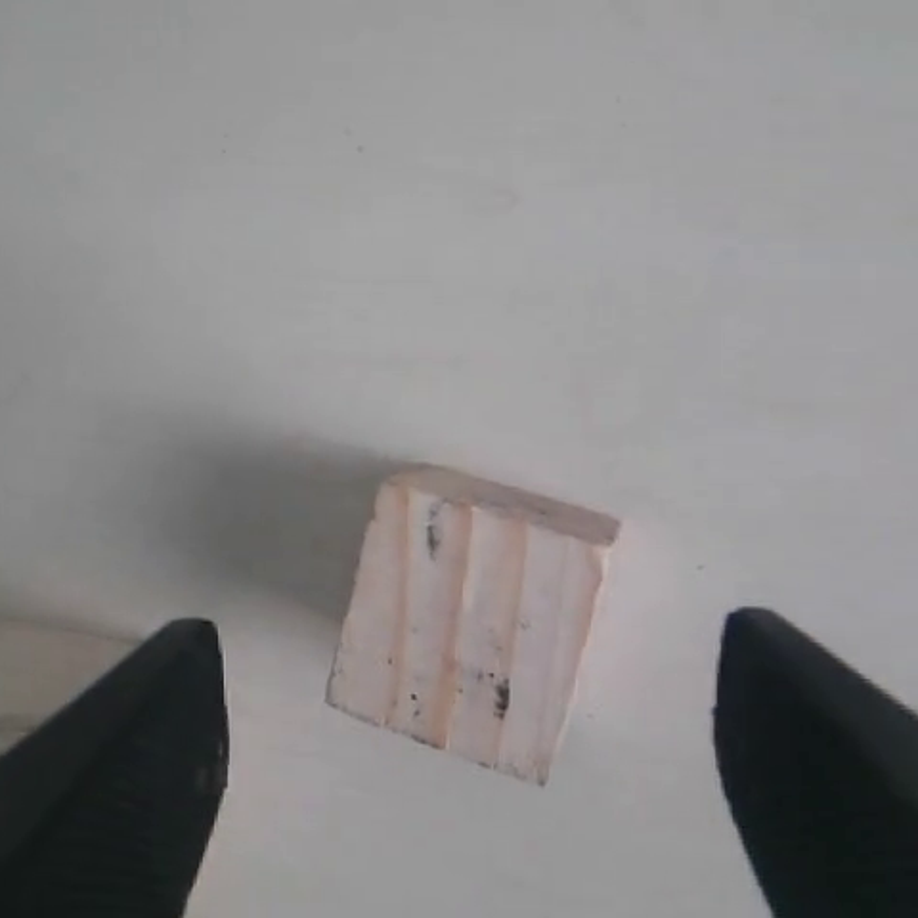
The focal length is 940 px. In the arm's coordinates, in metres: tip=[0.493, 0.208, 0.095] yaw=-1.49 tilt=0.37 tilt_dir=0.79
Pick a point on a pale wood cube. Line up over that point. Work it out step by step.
Pale wood cube: at (465, 635)
Where the gripper would land: (544, 567)
Gap right in the picture ~ -0.015 m
Gap up in the picture ~ -0.015 m
Picture right, in the arm's axes = (cos(yaw), sin(yaw)) = (cos(-1.49), sin(-1.49)) = (0.081, -0.997)
Picture up, in the arm's axes = (-sin(yaw), cos(yaw)) = (0.997, 0.081)
Move = gap right * picture right + gap up * picture up = -0.015 * (0.081, -0.997) + (-0.015) * (0.997, 0.081) = (-0.016, 0.014) m
New position = tip + move = (0.493, 0.208) + (-0.016, 0.014) = (0.477, 0.222) m
Distance to move = sqrt((-0.016)**2 + 0.014**2) = 0.021 m
Lined up already (within 0.02 m)? 0.021 >= 0.02, so no
